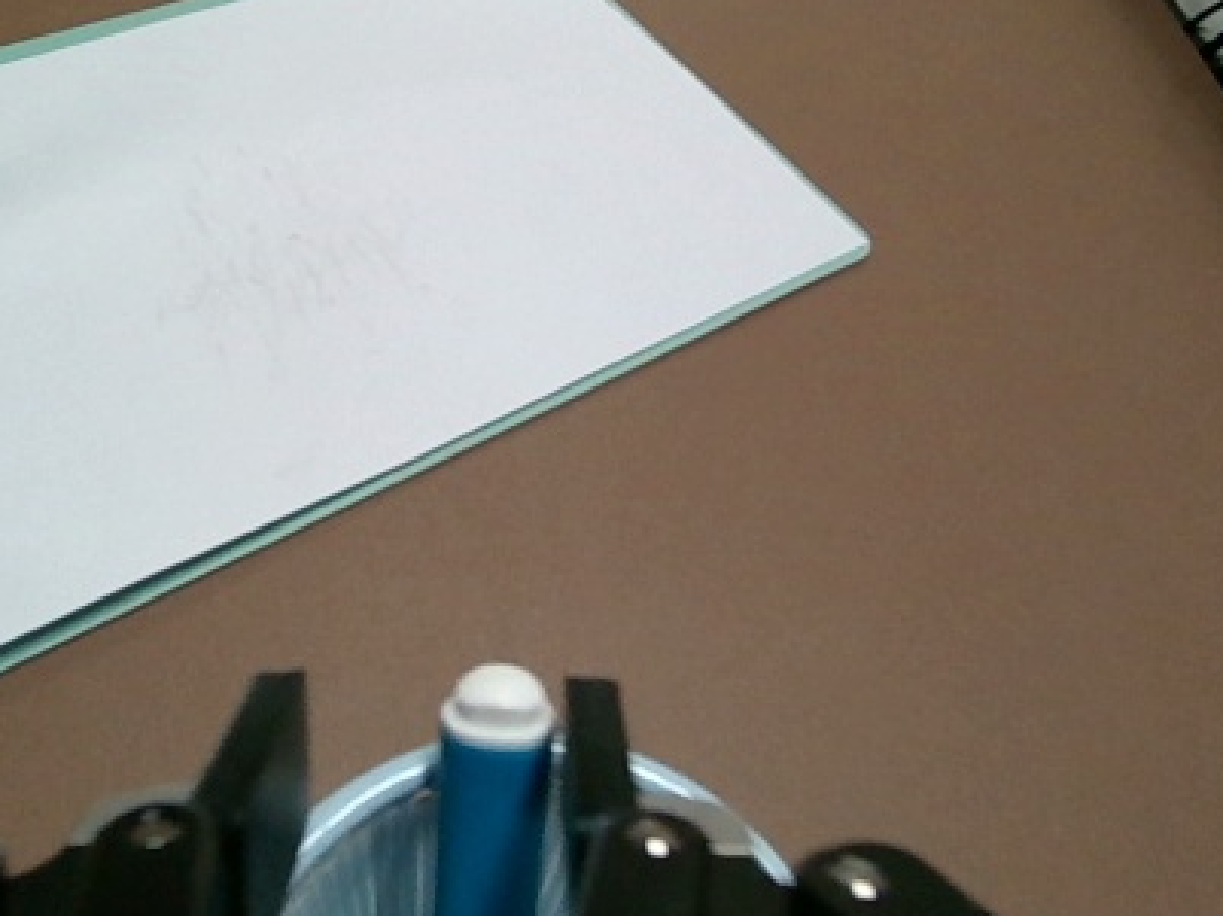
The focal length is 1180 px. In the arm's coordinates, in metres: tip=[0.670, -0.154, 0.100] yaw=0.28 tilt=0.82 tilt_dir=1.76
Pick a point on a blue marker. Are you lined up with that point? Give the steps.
Blue marker: at (494, 762)
Going straight down, the gripper lands at: (441, 747)
Gap right in the image ≈ 0.006 m
Gap up in the image ≈ -0.007 m
Image right, in the arm's axes = (cos(yaw), sin(yaw)) = (cos(0.28), sin(0.28)) = (0.961, 0.276)
Image up, in the arm's axes = (-sin(yaw), cos(yaw)) = (-0.276, 0.961)
Move = gap right × image right + gap up × image up = 0.006 × (0.961, 0.276) + (-0.007) × (-0.276, 0.961) = (0.008, -0.005) m
Target = tip + move = (0.670, -0.154) + (0.008, -0.005) = (0.678, -0.159) m
Distance to move = √(0.008² + (-0.005)²) = 0.009 m
Lined up (within 0.02 m)? 0.009 < 0.02, so yes
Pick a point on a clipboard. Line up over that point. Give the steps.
Clipboard: at (217, 266)
Going straight down, the gripper lands at: (441, 747)
Gap right in the image ≈ -0.067 m
Gap up in the image ≈ 0.182 m
Image right, in the arm's axes = (cos(yaw), sin(yaw)) = (cos(0.28), sin(0.28)) = (0.961, 0.276)
Image up, in the arm's axes = (-sin(yaw), cos(yaw)) = (-0.276, 0.961)
Move = gap right × image right + gap up × image up = -0.067 × (0.961, 0.276) + 0.182 × (-0.276, 0.961) = (-0.115, 0.156) m
Target = tip + move = (0.670, -0.154) + (-0.115, 0.156) = (0.555, 0.002) m
Distance to move = √((-0.115)² + 0.156²) = 0.194 m
Lined up to begin with (within 0.02 m)? 0.194 ≥ 0.02, so no
